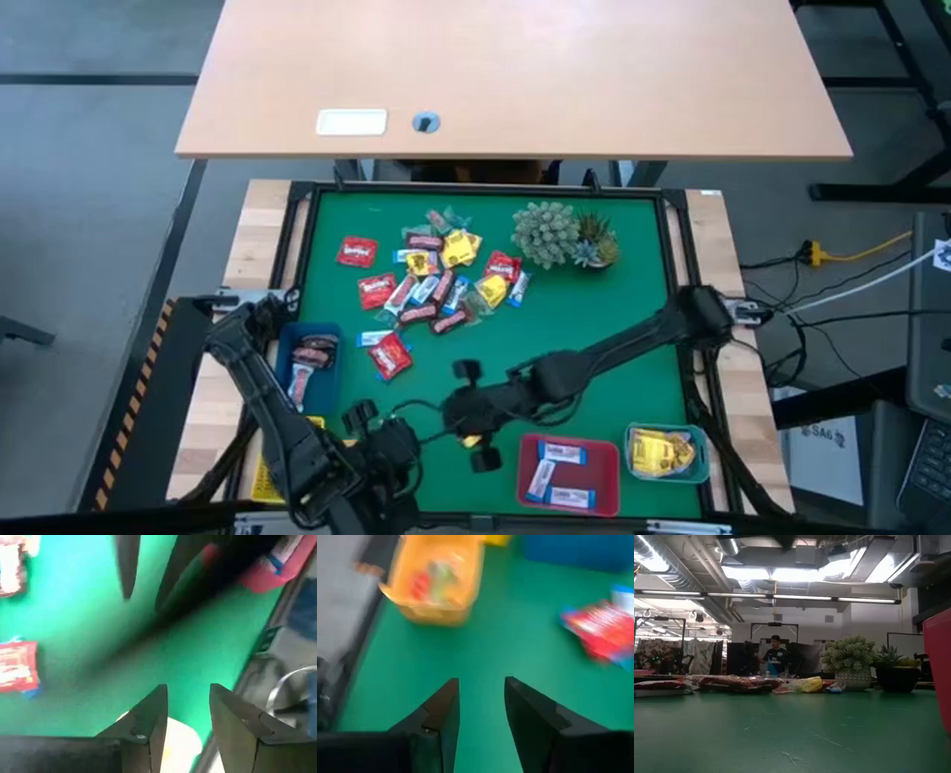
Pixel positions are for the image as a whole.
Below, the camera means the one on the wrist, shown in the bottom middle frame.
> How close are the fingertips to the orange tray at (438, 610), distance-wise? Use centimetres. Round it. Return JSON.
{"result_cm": 16}
